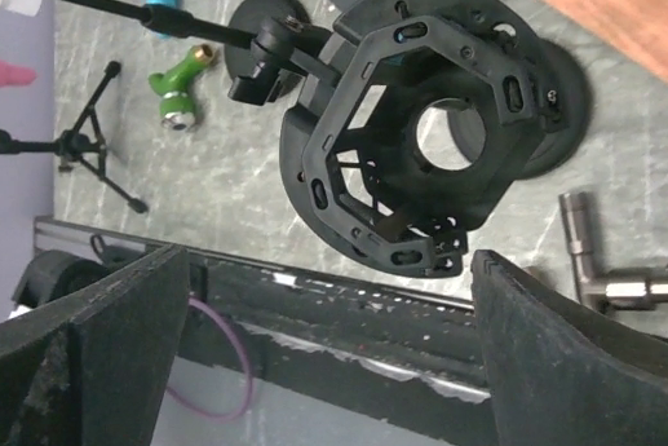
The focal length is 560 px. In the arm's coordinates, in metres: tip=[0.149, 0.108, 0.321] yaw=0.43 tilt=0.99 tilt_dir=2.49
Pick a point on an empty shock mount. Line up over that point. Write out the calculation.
Empty shock mount: at (412, 154)
Where the gripper would land: (418, 234)
Gap right in the picture ≈ -0.028 m
Gap up in the picture ≈ 0.027 m
Picture right, in the arm's axes = (cos(yaw), sin(yaw)) = (cos(0.43), sin(0.43)) = (0.909, 0.417)
Picture up, in the arm's axes = (-sin(yaw), cos(yaw)) = (-0.417, 0.909)
Move = gap right * picture right + gap up * picture up = -0.028 * (0.909, 0.417) + 0.027 * (-0.417, 0.909) = (-0.037, 0.013) m
Goal = tip + move = (0.149, 0.108) + (-0.037, 0.013) = (0.112, 0.121) m
Length of the move = sqrt((-0.037)^2 + 0.013^2) = 0.039 m
Lined up already (within 0.02 m)? 0.039 >= 0.02, so no
